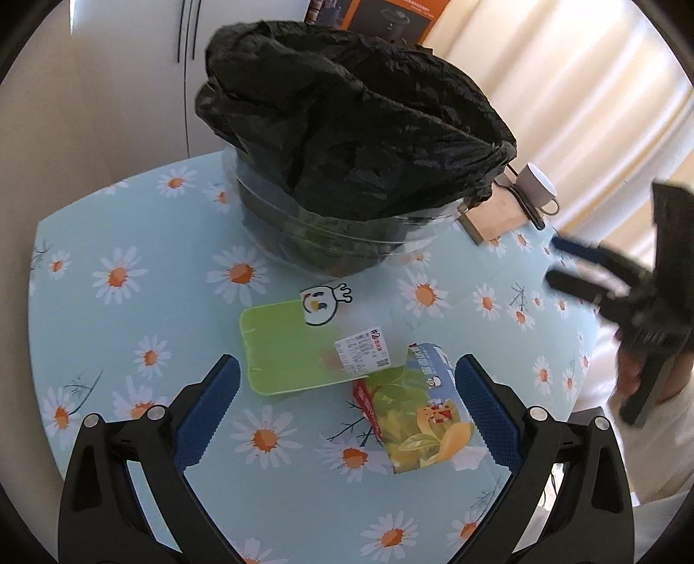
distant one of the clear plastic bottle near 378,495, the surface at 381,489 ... no clear plastic bottle in this image
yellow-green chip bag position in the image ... 417,420
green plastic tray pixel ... 286,347
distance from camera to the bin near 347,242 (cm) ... 18
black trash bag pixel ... 356,130
